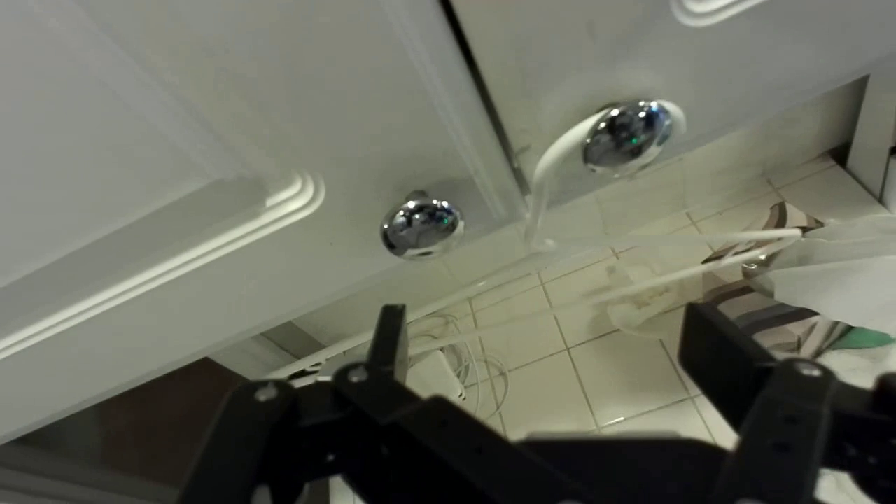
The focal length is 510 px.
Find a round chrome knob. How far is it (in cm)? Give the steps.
Position in the image: (421, 229)
Endpoints: (393, 253), (450, 204)
Apparent size = √((450 − 393)² + (253 − 204)²) = 75 px
Physical size ≈ 2.9 cm
Depth = focal length × physical size / apparent size = 510 × 2.9 / 75 = 19.7 cm
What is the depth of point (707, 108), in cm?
18.9
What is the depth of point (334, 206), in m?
0.190
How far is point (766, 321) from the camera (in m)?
0.488
